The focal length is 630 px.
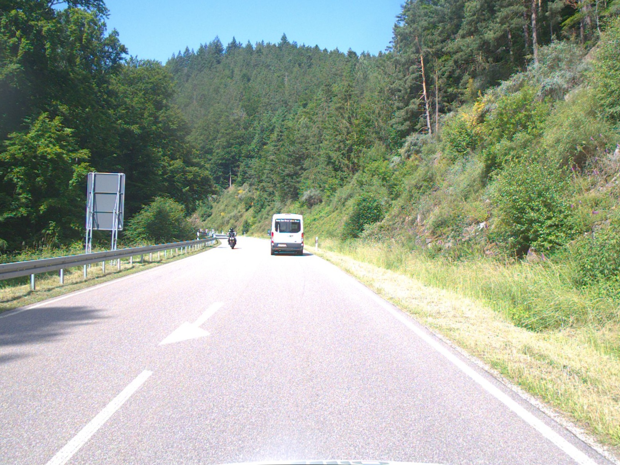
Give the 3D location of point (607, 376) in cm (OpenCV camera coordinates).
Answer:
(309, 143, 652)

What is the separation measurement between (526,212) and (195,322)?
11.0 metres

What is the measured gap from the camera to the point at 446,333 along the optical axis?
9781 millimetres

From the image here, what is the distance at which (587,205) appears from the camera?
17.7 m

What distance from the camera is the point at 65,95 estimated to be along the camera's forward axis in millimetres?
42306

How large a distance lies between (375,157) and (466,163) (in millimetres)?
39665

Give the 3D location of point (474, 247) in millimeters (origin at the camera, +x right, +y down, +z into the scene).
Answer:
(5893, 518, 22509)

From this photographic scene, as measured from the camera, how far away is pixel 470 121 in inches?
1599

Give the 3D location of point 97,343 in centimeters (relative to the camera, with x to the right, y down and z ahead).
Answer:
(-287, 143, 847)

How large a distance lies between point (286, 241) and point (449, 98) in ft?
160

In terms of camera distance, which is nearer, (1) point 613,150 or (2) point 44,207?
(1) point 613,150

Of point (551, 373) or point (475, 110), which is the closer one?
point (551, 373)

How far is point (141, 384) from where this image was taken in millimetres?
6294

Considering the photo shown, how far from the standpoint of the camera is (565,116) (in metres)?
24.5

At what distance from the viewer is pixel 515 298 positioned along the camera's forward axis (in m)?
13.8

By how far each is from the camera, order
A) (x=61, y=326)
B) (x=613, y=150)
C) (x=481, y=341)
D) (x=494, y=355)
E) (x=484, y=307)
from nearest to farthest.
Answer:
(x=494, y=355) < (x=481, y=341) < (x=61, y=326) < (x=484, y=307) < (x=613, y=150)

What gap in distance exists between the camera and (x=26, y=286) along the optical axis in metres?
15.5

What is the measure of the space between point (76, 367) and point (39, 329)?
3.06m

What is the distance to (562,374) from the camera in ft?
22.1

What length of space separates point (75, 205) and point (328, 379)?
122 ft

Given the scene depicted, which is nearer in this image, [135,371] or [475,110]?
[135,371]

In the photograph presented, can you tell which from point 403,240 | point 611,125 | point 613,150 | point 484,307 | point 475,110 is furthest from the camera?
point 475,110

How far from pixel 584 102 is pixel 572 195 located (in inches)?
334
